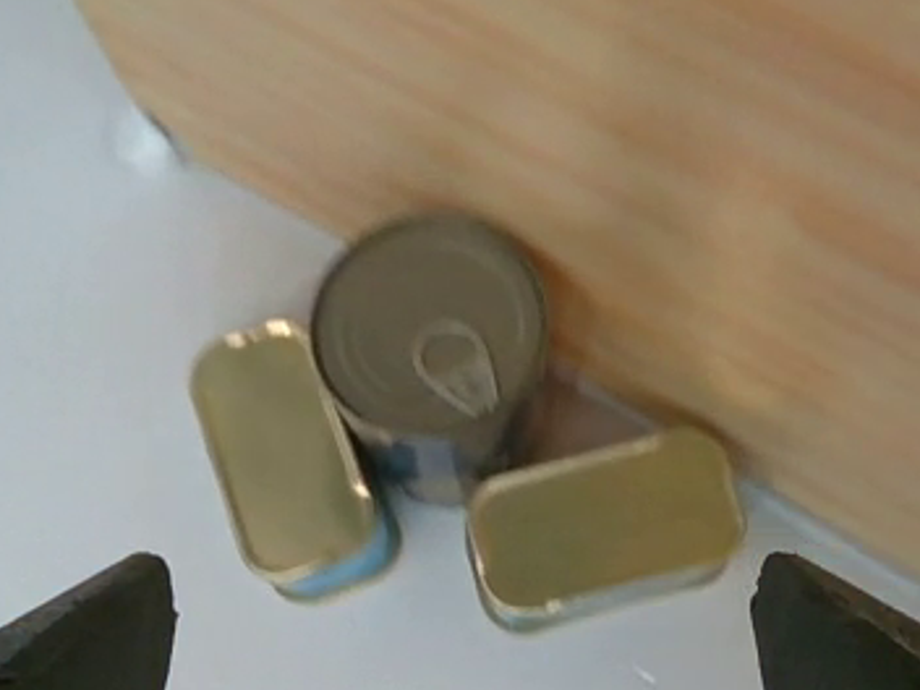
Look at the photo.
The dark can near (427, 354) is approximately 72 millimeters in width.
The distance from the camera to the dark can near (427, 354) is 318 millimeters.
